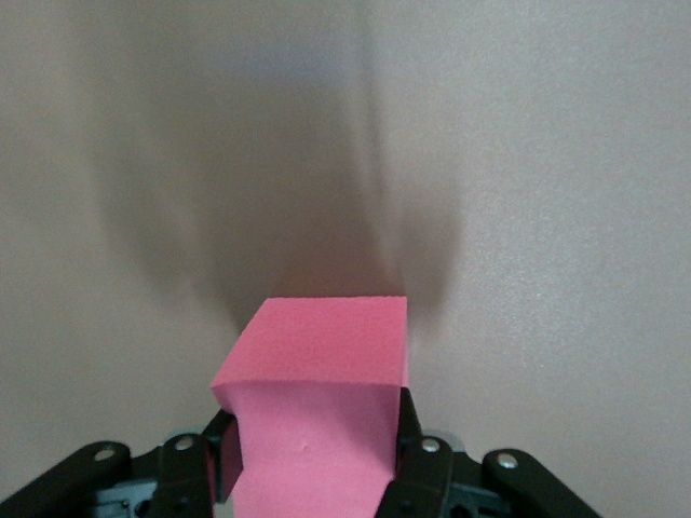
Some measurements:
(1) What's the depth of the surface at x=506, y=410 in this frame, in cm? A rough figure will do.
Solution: 18 cm
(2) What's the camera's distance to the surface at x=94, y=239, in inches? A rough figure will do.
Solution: 7 in
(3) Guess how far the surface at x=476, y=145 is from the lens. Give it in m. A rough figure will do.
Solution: 0.15 m
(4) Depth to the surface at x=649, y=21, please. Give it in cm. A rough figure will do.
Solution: 13 cm
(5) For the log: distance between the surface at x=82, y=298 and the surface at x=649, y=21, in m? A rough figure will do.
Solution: 0.24 m
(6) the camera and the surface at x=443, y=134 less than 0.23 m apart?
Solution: Yes
